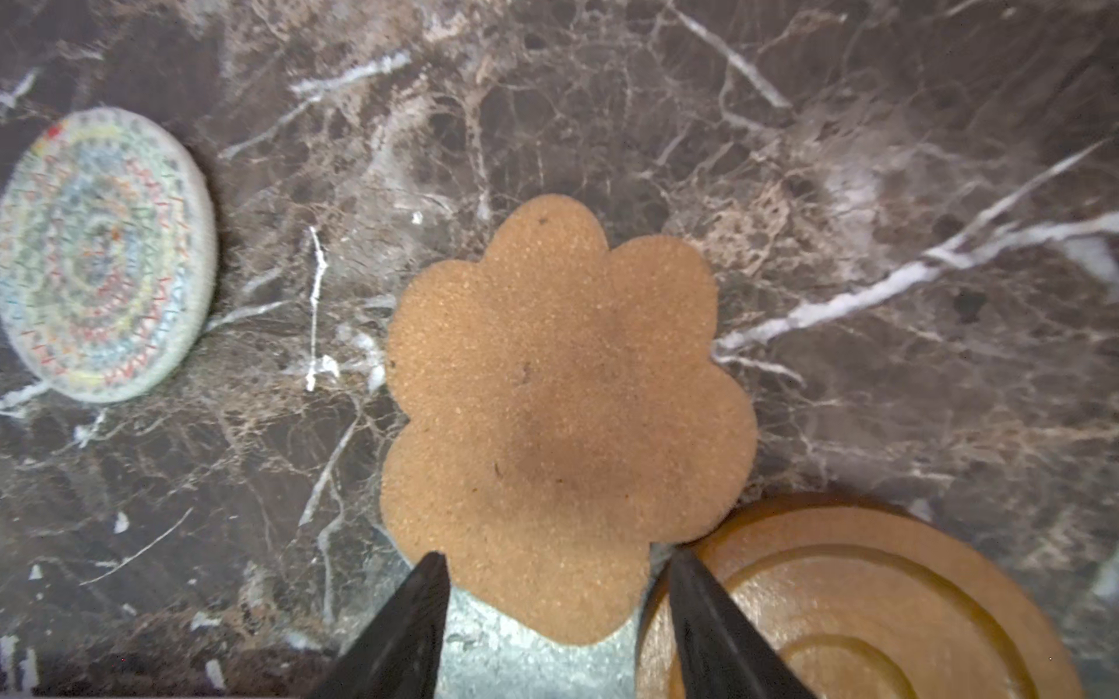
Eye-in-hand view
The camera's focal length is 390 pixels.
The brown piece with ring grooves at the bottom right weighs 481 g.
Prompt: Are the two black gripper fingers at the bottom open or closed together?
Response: The gripper fingers are open, with a gap between them.

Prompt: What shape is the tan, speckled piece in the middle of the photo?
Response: It is shaped like a flower or paw, with rounded lobes around its edge.

Prompt: Using depth, how far is the brown rimmed coaster near [848, 604] from the tan paw coaster near [563, 411] (mm)?
Response: Roughly 90 millimetres.

Prompt: In this image, is the tan paw coaster near [563, 411] narrower than 280 millimetres? Answer yes or no.
Response: yes

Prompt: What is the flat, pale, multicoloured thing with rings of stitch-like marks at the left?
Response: A woven-looking coaster or mat

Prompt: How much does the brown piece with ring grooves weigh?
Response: 481 g

